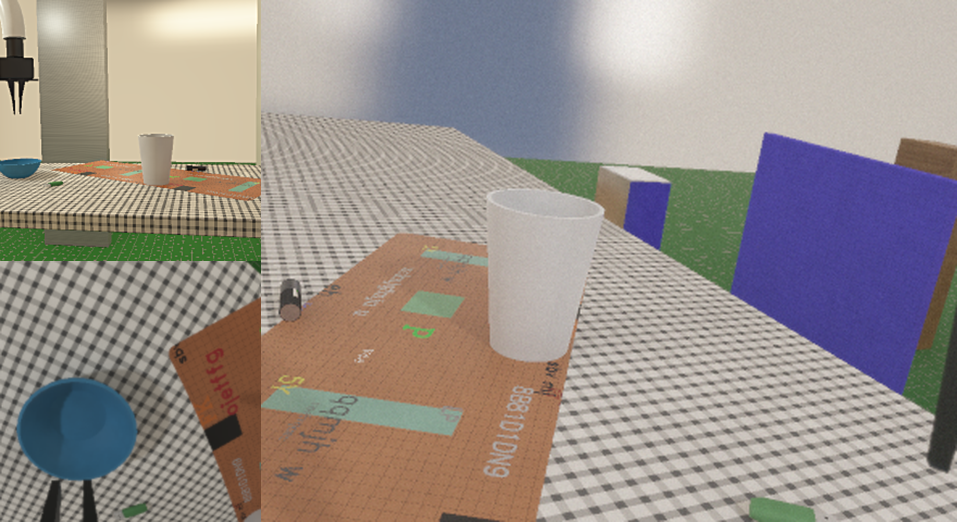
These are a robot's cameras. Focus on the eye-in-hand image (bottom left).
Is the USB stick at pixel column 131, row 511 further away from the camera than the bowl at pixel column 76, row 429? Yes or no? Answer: yes
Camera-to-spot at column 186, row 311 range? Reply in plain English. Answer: Around 252 mm.
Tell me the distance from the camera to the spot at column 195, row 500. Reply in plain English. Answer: Estimated at 356 mm.
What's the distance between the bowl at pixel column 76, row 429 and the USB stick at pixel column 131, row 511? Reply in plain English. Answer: My estimate is 139 mm.
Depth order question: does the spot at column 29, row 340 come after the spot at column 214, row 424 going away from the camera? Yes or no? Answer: no
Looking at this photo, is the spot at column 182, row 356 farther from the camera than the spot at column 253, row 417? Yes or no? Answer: no
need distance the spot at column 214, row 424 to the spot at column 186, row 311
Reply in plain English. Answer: Roughly 130 mm in a straight line.
